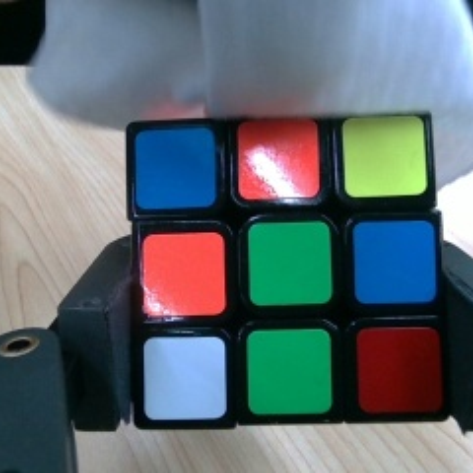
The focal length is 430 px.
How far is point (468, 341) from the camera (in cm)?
7.4
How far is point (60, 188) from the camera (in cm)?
25.8
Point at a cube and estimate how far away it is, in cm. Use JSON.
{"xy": [288, 267], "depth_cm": 8.1}
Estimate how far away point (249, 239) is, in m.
0.082
